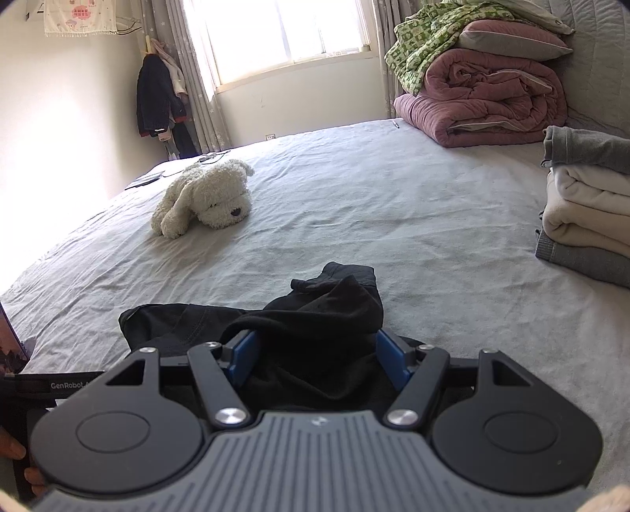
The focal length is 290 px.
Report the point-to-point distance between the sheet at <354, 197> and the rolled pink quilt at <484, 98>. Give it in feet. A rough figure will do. 2 ft
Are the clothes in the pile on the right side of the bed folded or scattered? They are folded and stacked in a neat pile.
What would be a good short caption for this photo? Robot gripper over clothing on a bed
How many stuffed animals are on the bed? There is one stuffed animal on the bed.
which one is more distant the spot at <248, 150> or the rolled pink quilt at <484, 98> The spot at <248, 150>
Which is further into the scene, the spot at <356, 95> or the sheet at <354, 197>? The spot at <356, 95>
